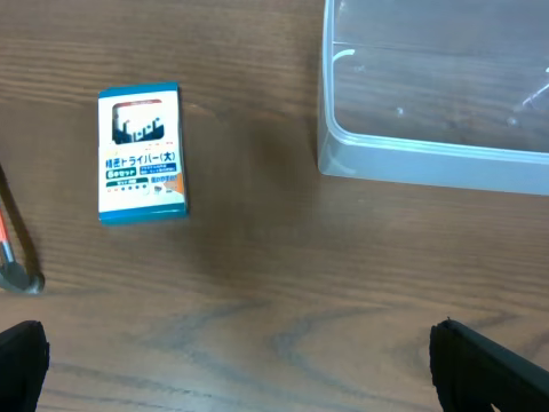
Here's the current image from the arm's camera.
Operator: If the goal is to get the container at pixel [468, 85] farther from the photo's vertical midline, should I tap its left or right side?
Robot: left
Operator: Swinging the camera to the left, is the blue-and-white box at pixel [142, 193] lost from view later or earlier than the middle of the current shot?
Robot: later
